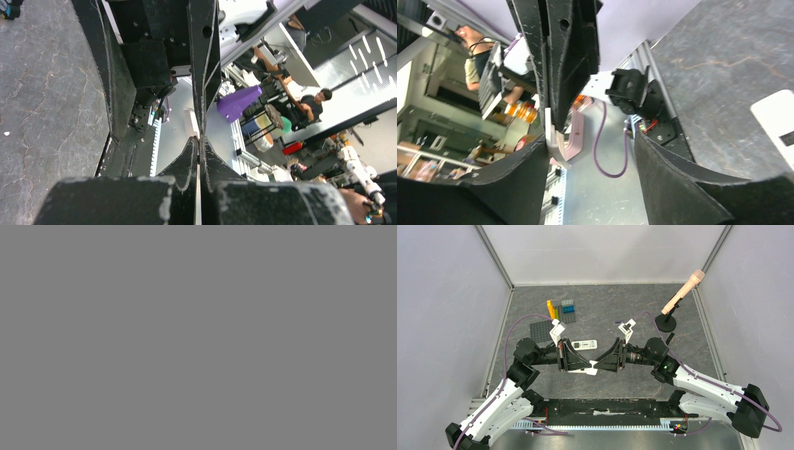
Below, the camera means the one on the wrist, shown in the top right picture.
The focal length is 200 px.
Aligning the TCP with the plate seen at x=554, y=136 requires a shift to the left.
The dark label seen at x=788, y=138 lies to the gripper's right.
